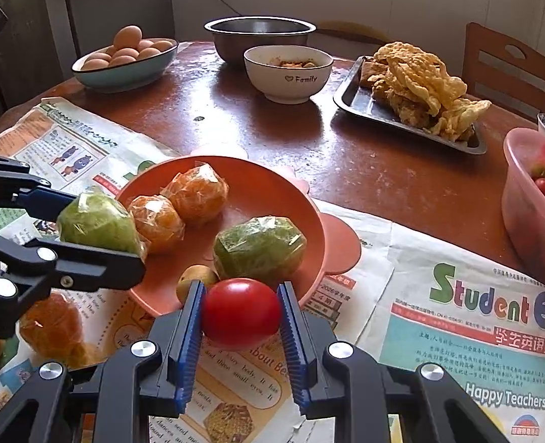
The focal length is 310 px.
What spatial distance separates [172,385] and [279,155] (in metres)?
0.251

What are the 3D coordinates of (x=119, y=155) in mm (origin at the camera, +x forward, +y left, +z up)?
(277, 151, 66)

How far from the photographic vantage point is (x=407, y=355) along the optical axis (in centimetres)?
16.2

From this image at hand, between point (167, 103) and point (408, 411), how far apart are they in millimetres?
412

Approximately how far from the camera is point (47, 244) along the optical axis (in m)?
0.094

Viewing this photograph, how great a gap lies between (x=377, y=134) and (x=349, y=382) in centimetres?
31.9

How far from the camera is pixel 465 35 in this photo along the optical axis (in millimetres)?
844

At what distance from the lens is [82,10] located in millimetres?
615

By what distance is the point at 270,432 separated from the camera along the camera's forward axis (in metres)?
0.131

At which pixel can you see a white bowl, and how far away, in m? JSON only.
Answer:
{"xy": [288, 75], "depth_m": 0.323}

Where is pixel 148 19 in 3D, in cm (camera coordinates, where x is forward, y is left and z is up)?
(90.8, 44.4, 75.5)

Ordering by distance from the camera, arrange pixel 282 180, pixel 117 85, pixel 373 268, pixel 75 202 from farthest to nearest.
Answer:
pixel 117 85
pixel 282 180
pixel 373 268
pixel 75 202

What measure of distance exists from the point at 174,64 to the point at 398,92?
1.287 ft

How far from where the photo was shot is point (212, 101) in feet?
1.240

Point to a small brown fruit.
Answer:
(193,275)

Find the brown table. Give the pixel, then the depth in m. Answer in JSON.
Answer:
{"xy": [370, 170], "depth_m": 0.287}

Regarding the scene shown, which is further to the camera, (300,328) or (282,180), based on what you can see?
(282,180)

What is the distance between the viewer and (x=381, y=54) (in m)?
0.361

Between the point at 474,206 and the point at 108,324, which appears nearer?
the point at 108,324

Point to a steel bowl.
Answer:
[260, 31]

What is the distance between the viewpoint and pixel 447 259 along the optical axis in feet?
0.671

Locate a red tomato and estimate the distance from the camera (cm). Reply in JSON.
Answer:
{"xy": [240, 307], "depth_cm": 10.3}
